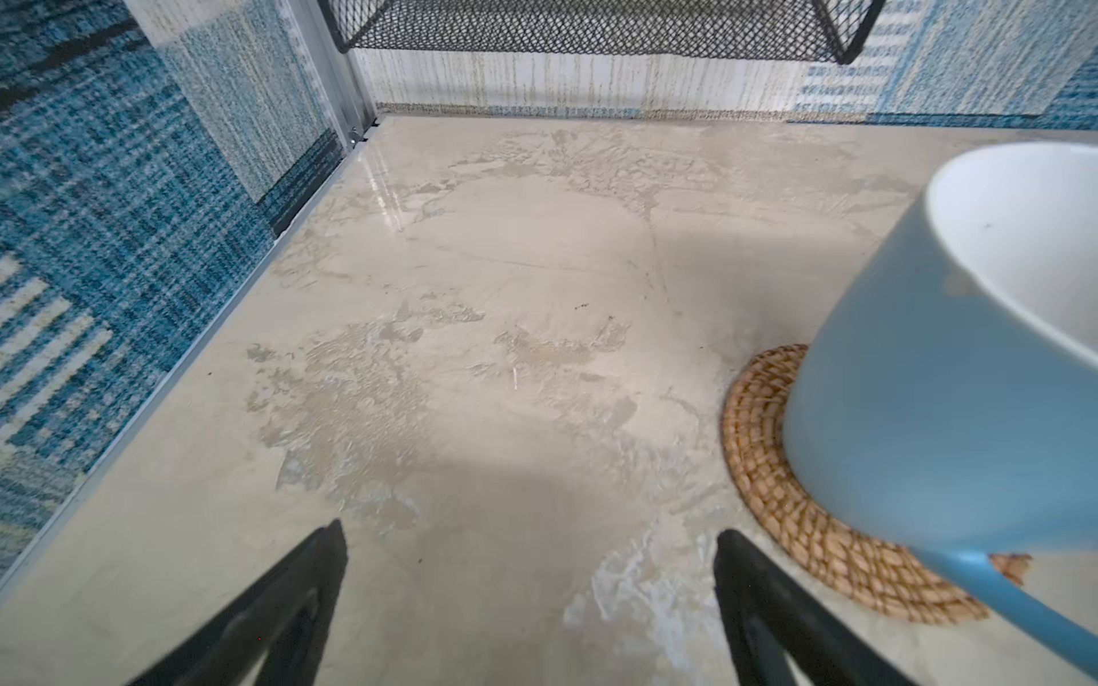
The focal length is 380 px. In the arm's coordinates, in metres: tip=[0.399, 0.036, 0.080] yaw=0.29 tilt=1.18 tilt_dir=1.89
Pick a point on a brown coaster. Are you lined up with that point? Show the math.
Brown coaster: pixel (867, 567)
Where the gripper would land if lowered vertically: (534, 597)
Offset right in the picture ≈ 0.121 m
Offset up in the picture ≈ 0.006 m
Picture right, in the arm's axes = (cos(yaw), sin(yaw)) = (cos(0.29), sin(0.29)) = (0.958, 0.286)
Picture up, in the arm's axes = (-sin(yaw), cos(yaw)) = (-0.286, 0.958)
Move = offset right * picture right + offset up * picture up = 0.121 * (0.958, 0.286) + 0.006 * (-0.286, 0.958) = (0.114, 0.040) m
Target = tip + move = (0.399, 0.036) + (0.114, 0.040) = (0.513, 0.076) m
Length of the move = sqrt(0.114^2 + 0.040^2) = 0.121 m
Lined up (within 0.02 m)? 0.121 >= 0.02, so no
